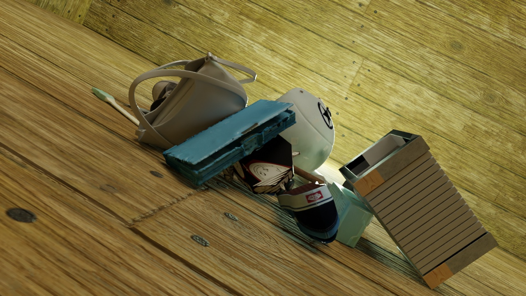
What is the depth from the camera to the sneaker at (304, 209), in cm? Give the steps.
Edge pixels: (303, 184), (325, 243)
Physical size across the view ≈ 10.9 cm
Apparent size = sqrt((325 - 303)^2 + (243 - 184)^2) = 63 px
Focal length ≈ 380 px
Depth = focal length * physical size / apparent size = 380 * 10.9 / 63 = 65.7 cm
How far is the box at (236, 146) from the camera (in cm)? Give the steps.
Edge pixels: (173, 168), (292, 104)
Physical size across the view ≈ 22.7 cm
Apparent size = sqrt((292 - 173)^2 + (168 - 104)^2) = 135 px
Depth = focal length * physical size / apparent size = 380 * 22.7 / 135 = 63.9 cm
